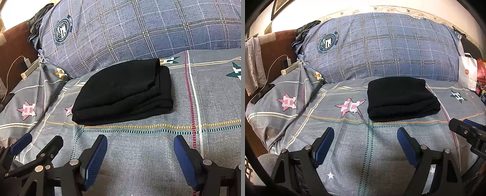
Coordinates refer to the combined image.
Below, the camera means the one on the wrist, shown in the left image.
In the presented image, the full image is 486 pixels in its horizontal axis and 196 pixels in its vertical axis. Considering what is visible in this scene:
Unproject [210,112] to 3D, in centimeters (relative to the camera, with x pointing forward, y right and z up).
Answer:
(18.0, 15.4, -2.4)

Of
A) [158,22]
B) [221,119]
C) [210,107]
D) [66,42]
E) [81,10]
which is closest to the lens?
[221,119]

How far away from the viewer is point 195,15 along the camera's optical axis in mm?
339

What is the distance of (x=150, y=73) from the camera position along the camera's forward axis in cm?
23.9

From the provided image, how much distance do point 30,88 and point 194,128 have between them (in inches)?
26.28

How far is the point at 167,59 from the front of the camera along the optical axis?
0.422m

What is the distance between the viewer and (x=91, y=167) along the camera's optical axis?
0.078m

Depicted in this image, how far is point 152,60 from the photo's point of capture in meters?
0.258

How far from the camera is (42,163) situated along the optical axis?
111 mm

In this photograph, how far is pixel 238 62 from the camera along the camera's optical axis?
0.745ft

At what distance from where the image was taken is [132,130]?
0.740 ft

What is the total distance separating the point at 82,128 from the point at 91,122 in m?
0.042

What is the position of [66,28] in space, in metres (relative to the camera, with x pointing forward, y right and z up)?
(0.551, -0.293, 0.353)

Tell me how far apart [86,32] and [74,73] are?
0.222 meters

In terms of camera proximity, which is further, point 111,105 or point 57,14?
point 57,14

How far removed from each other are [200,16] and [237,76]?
28.6 cm

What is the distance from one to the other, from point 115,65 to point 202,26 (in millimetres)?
359

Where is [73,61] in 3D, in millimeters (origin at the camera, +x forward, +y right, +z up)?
(601, -242, 183)

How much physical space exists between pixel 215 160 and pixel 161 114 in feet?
0.409

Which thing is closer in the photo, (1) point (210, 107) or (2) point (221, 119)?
(2) point (221, 119)

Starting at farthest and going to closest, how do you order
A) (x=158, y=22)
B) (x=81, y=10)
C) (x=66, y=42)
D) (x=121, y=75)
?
(x=66, y=42)
(x=81, y=10)
(x=158, y=22)
(x=121, y=75)

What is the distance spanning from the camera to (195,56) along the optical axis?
0.342m

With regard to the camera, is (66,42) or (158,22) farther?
(66,42)
